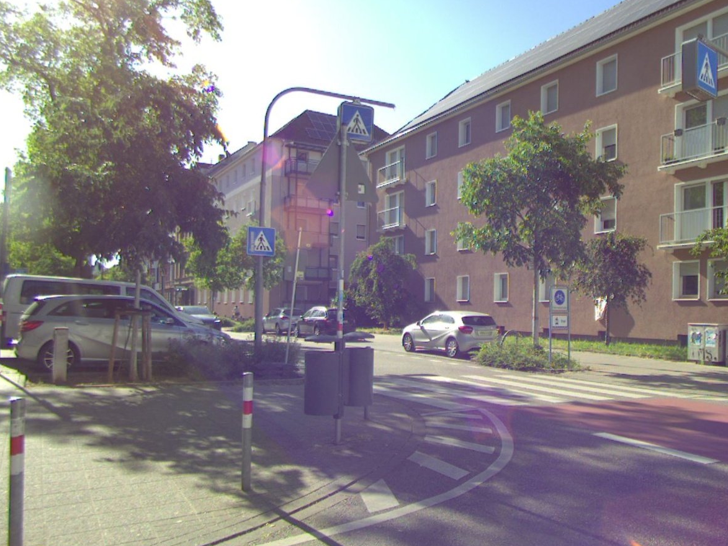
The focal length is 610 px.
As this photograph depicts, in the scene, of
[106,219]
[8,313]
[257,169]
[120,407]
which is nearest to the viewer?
[120,407]

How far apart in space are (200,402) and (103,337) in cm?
533

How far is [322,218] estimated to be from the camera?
2134 inches

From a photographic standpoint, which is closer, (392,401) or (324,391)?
(324,391)

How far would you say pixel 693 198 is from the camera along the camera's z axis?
71.8 ft

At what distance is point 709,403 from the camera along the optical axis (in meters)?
9.22

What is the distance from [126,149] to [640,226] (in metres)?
19.2

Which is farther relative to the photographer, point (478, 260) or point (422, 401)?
point (478, 260)

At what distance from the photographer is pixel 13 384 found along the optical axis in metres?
9.55

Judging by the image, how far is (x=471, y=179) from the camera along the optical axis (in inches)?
657

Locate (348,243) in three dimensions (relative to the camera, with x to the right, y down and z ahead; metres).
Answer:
(-1.31, -2.50, 55.28)

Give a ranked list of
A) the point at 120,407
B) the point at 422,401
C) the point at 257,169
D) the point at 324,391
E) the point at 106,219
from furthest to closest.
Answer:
the point at 257,169
the point at 106,219
the point at 422,401
the point at 120,407
the point at 324,391

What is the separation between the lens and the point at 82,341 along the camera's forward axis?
41.8 feet

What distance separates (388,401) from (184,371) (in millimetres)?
4717

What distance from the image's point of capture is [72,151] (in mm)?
10557

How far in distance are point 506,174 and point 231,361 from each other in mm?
8839

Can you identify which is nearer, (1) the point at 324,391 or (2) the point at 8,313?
(1) the point at 324,391

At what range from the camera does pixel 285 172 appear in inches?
2080

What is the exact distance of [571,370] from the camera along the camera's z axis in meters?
14.4

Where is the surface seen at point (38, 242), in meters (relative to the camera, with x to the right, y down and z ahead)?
(-5.54, -0.48, 11.01)

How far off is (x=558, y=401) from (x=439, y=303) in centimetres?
2623

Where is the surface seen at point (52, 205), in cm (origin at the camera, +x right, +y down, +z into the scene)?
(-471, -98, 980)

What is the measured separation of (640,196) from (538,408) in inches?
696
